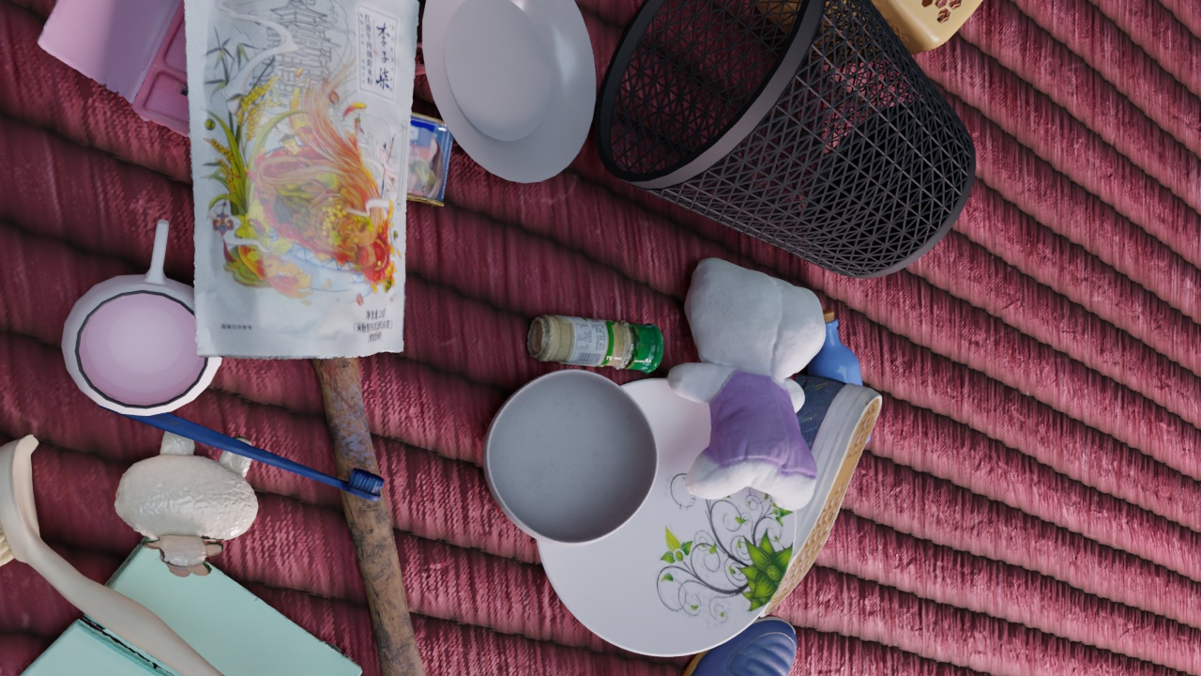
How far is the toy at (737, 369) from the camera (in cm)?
72.0
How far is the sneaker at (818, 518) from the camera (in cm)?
79.6
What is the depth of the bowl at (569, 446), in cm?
67.8
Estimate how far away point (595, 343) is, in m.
0.683
